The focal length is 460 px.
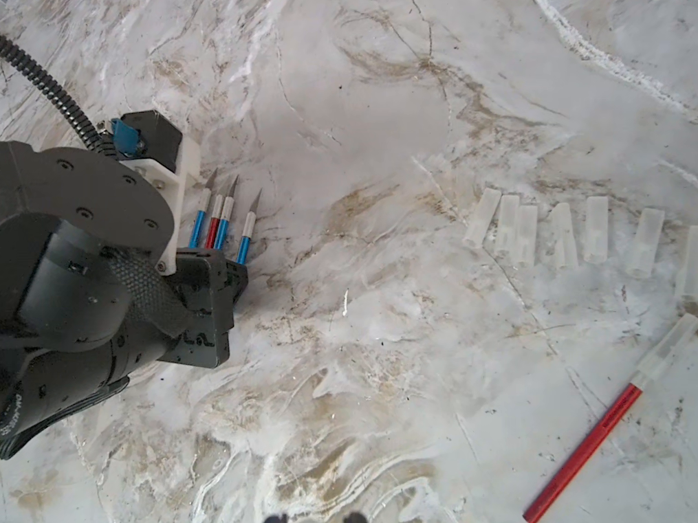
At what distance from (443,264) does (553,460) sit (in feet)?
0.432

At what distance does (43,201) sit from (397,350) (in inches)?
9.21

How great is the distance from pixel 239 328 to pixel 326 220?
107 mm

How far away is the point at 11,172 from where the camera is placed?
0.152 metres

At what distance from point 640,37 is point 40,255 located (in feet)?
1.264

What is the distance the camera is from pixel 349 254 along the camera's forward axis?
358 mm

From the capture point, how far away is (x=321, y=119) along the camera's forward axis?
40.6 cm

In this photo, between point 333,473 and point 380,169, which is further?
point 380,169

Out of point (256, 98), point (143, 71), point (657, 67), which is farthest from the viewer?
point (143, 71)

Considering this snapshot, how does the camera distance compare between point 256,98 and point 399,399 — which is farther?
point 256,98

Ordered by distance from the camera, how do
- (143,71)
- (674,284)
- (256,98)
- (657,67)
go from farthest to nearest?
(143,71) > (256,98) > (657,67) > (674,284)

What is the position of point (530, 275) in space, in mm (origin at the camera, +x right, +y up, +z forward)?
(117, -9, 313)

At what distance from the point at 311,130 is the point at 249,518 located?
0.292 m

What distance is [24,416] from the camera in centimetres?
18.7

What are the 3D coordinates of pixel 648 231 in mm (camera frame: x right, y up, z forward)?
(179, 16, 294)

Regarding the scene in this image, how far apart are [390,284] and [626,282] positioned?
146mm

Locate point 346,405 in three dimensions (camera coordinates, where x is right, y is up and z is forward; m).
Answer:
(-0.003, -0.095, 0.323)

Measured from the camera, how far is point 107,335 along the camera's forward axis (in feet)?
0.618

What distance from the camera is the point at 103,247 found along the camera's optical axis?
161 millimetres

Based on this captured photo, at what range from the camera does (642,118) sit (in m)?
0.322

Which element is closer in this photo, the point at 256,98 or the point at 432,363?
the point at 432,363

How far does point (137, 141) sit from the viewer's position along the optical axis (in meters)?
0.281

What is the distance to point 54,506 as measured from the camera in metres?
0.374
